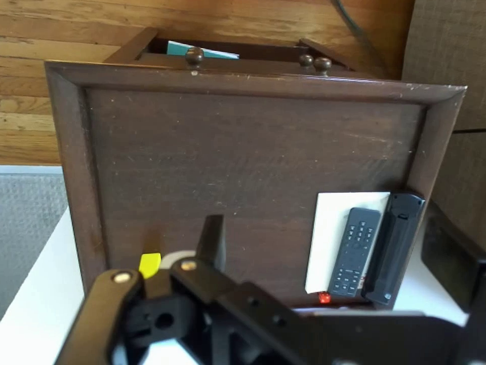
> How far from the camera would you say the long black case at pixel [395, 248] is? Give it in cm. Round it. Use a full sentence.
The long black case at pixel [395, 248] appears at a camera distance of 54 centimeters.
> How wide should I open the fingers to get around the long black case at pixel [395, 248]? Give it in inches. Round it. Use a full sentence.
Edge to edge, the long black case at pixel [395, 248] spans 2 inches.
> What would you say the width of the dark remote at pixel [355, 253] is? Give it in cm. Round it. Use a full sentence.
For the dark remote at pixel [355, 253], the width is 5 centimeters.
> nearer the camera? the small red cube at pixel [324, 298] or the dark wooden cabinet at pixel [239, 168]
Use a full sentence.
The small red cube at pixel [324, 298] and the dark wooden cabinet at pixel [239, 168] differ in depth, and the closer of them is the dark wooden cabinet.
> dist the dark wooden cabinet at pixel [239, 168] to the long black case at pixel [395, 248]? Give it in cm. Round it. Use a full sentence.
A straight line from the dark wooden cabinet at pixel [239, 168] to the long black case at pixel [395, 248] would be 25 centimeters long.
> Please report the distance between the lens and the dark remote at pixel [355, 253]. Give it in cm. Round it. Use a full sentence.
The estimated depth of the dark remote at pixel [355, 253] from the camera is 55 centimeters.
